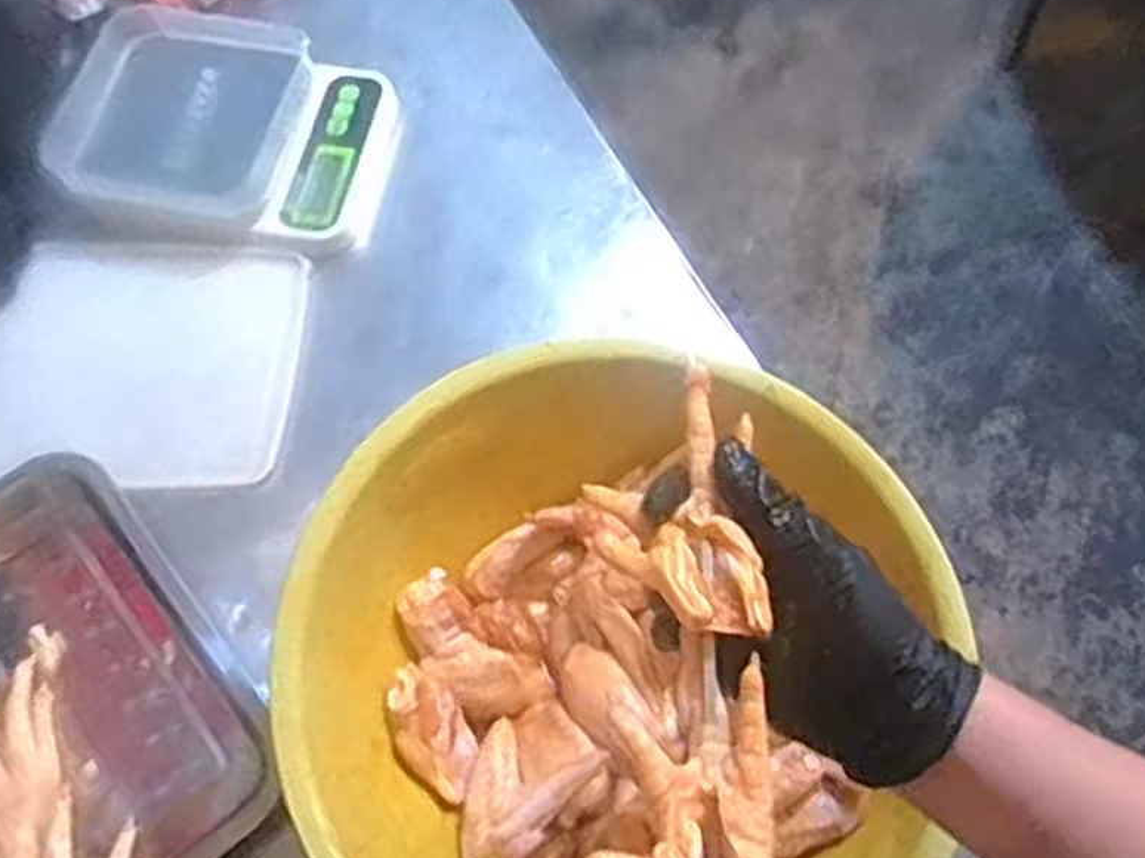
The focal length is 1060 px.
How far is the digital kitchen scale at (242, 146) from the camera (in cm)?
73.3
